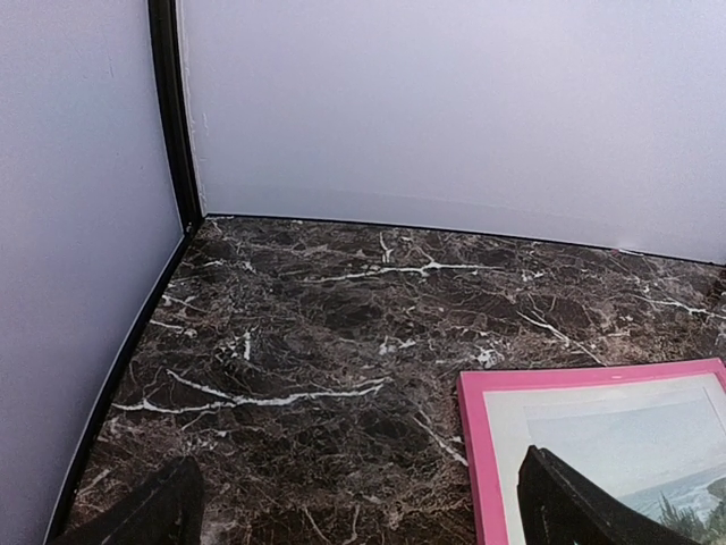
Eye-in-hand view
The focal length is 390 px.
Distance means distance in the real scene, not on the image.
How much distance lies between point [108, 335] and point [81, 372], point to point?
6.8 centimeters
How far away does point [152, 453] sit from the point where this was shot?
30.3 centimeters
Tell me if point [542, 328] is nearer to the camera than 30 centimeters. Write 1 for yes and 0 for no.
0
